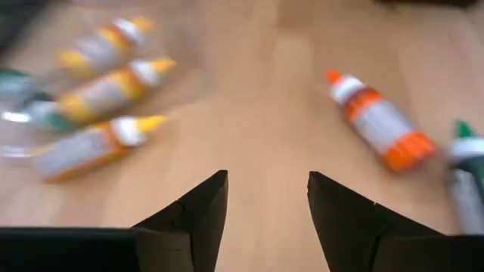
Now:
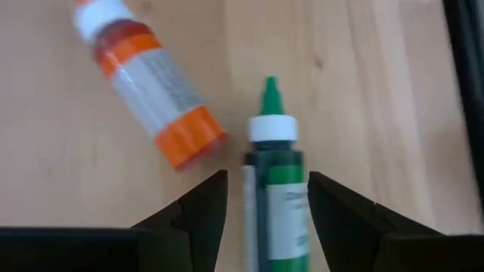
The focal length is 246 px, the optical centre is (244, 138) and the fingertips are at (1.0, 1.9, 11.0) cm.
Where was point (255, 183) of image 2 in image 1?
[473, 183]
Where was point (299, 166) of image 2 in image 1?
out of view
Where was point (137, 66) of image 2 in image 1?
[373, 109]
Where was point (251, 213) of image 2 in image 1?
[475, 205]
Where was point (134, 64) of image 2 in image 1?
[372, 109]
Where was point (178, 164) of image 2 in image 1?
[404, 166]
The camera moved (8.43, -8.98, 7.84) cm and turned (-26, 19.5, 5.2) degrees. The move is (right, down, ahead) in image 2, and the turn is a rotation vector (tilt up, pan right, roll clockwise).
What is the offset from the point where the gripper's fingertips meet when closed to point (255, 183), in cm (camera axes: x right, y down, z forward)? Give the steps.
Same point in image 1: (473, 183)
Lens distortion: small
Without the rotation = (473, 183) rotated by (26, -19.5, -5.2) degrees = (353, 56)
Shift in y = 56 - 183 = -127 px
Pixels from centre = 56 - 138 = -82 px
Depth = (focal length * move down - pixels from centre * move ahead) / shift = (246 * (-8.98) - (-82) * 7.84) / (-127) = (-2209.08 - (-642.88)) / (-127) = -1566.2 / (-127) = 12.3 cm
Right of the camera = (x - centre x) * depth / focal length = (255 - 244) * 12.3 / 246 = 0.6 cm
Down from the camera = (y - centre y) * depth / focal length = (183 - 138) * 12.3 / 246 = 2.2 cm
From the fingertips = (right, down, depth) - fingertips = (0.6, 2.2, 12.3) - (1.0, 1.9, 11.0) = (-0.4, 0.3, 1.3) cm
Would closing now pinch that exact spot? maybe
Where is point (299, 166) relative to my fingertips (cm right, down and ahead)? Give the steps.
Same point in image 1: out of view, so can't triangulate
Estimated depth ~ 13.1 cm
Right of the camera = (x - centre x) * depth / focal length = (299 - 244) * 13.1 / 246 = 2.9 cm
Down from the camera = (y - centre y) * depth / focal length = (166 - 138) * 13.1 / 246 = 1.5 cm
From the fingertips = (right, down, depth) - fingertips = (2.9, 1.5, 13.1) - (1.0, 1.9, 11.0) = (1.9, -0.4, 2.1) cm
Would closing now pinch that exact spot? no
